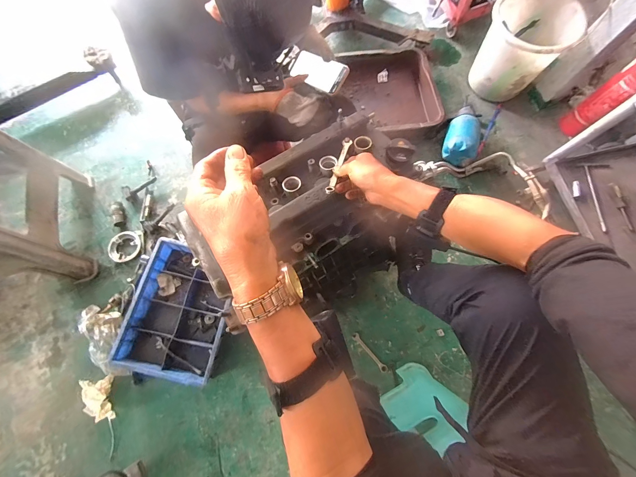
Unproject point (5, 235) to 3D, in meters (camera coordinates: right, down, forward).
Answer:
(-0.887, -0.008, 0.781)

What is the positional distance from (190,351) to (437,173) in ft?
3.756

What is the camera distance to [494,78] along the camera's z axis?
1204mm

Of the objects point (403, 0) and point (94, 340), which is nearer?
point (94, 340)

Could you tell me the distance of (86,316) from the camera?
0.933 meters

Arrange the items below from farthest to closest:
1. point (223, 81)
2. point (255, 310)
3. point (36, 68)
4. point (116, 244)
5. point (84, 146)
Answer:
point (36, 68) → point (84, 146) → point (116, 244) → point (223, 81) → point (255, 310)

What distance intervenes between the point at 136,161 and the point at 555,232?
1.354m

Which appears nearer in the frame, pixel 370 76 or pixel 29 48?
pixel 370 76

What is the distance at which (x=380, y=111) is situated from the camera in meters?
1.282

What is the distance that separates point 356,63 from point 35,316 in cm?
159.9

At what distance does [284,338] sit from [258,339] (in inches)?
0.83

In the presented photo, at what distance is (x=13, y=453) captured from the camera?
2.962 feet

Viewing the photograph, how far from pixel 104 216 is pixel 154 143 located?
373 millimetres

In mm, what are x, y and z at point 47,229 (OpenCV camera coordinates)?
(-878, -28, 891)

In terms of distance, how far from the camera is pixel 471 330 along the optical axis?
0.401 metres

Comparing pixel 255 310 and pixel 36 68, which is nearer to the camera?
pixel 255 310

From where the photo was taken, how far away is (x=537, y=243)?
310mm

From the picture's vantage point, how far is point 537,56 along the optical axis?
1.028m

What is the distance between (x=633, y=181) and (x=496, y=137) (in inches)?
19.89

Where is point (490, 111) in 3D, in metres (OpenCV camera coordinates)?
(0.785, -0.576, 1.252)

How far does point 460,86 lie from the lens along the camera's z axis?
1319 millimetres

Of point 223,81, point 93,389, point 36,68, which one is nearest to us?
point 223,81

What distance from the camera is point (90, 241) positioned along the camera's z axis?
108.0cm
